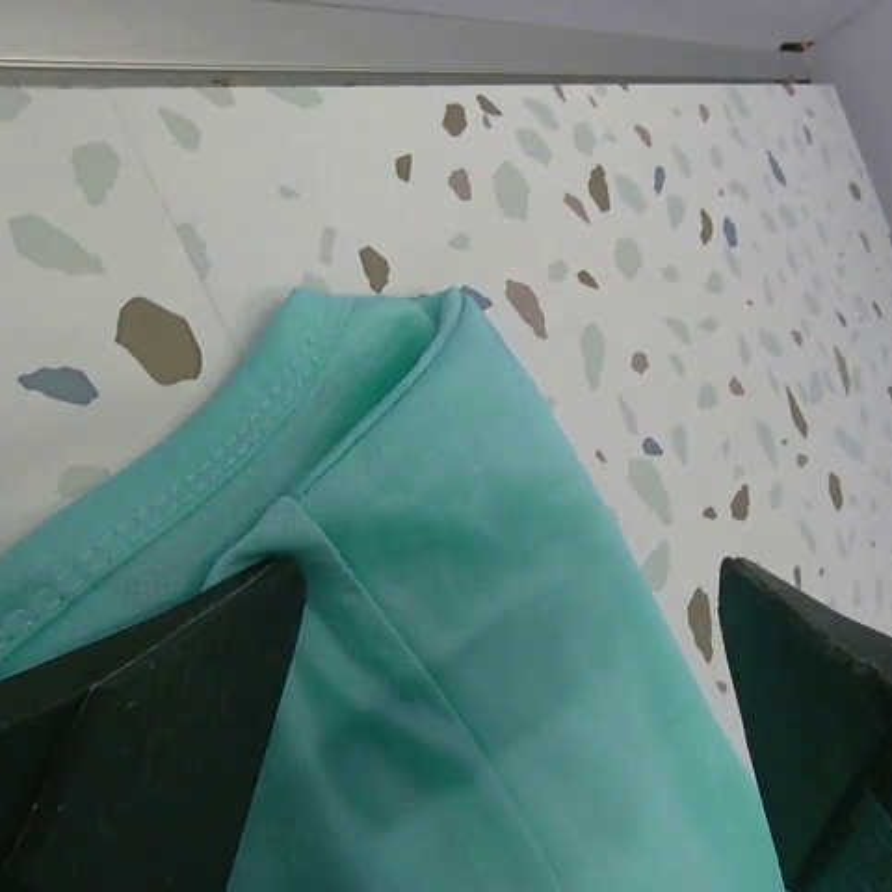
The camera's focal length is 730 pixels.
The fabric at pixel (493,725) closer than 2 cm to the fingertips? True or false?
false

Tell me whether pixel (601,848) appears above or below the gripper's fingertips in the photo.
below

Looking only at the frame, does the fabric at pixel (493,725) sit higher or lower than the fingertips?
lower

